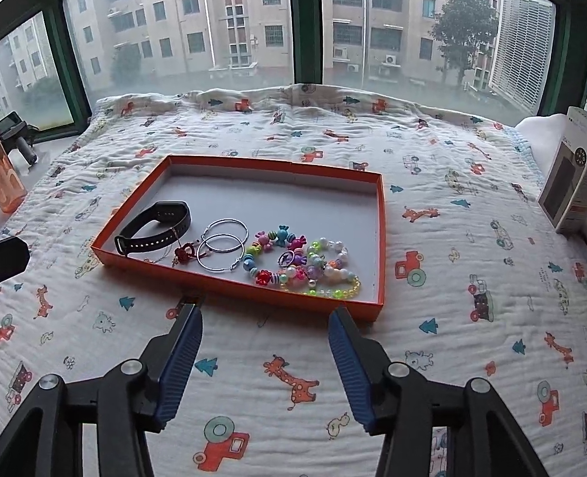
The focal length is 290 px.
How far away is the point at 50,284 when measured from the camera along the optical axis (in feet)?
0.86

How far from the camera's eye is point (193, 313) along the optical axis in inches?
4.20

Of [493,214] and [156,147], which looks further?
[156,147]

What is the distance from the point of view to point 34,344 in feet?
0.66

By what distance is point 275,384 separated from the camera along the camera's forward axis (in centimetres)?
20.6

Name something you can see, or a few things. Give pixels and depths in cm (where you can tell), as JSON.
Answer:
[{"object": "small red charm", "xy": [182, 254], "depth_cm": 28.7}, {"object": "white box", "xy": [580, 174]}, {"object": "black watch band", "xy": [155, 231]}, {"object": "orange tray", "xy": [378, 208]}]

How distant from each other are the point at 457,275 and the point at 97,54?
84.6 cm

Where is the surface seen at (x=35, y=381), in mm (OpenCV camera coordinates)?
(-245, 144, 175)

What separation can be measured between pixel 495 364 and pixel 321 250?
0.698ft

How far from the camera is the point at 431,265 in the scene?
0.29 metres

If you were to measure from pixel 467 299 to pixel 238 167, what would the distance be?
32.4 centimetres

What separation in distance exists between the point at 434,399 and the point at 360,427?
0.478 feet

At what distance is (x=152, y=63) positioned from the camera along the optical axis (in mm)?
529

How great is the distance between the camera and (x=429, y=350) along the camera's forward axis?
0.22 meters

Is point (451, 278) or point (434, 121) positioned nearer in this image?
point (451, 278)

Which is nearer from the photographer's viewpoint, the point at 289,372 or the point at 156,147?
the point at 289,372

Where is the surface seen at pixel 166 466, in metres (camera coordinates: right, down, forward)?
(-0.087, 0.169, 0.150)

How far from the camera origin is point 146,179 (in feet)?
1.16
